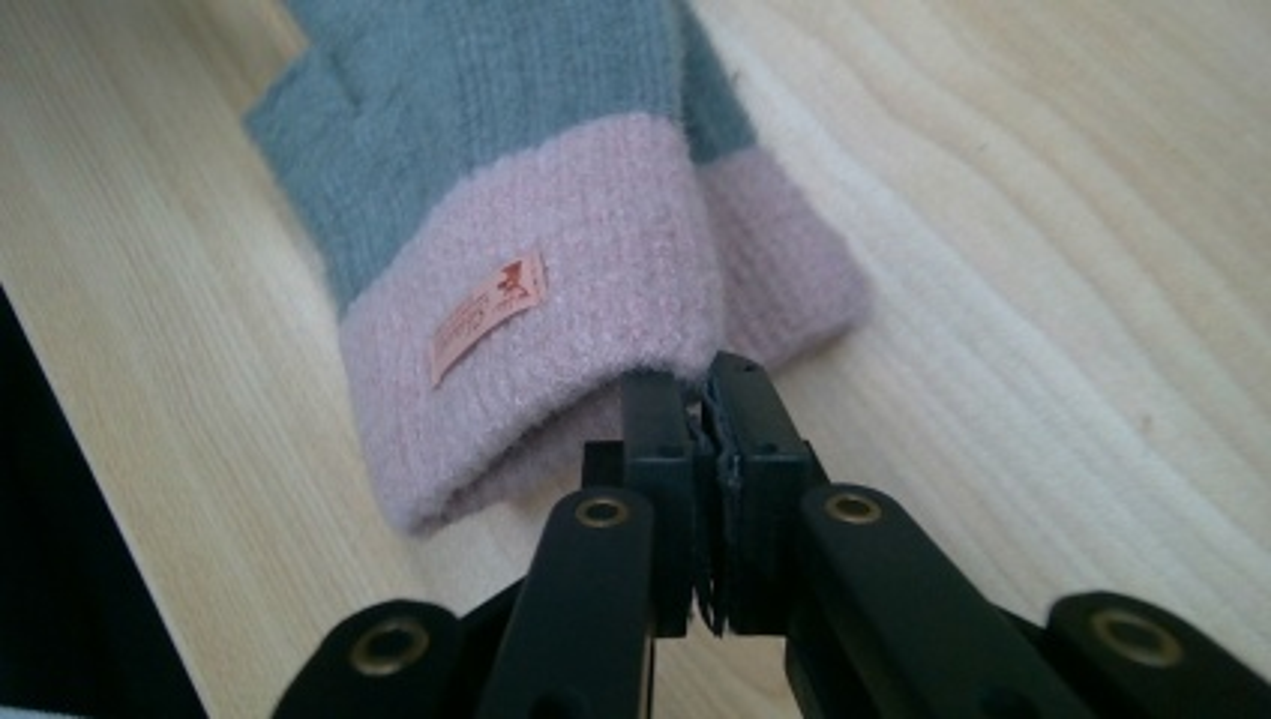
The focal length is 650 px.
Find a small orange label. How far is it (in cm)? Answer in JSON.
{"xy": [490, 316], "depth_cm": 12.9}
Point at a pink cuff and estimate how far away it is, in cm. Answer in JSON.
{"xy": [571, 283], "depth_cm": 12.3}
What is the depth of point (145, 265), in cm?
18.3
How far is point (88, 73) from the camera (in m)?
0.197
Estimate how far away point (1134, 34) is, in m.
0.166
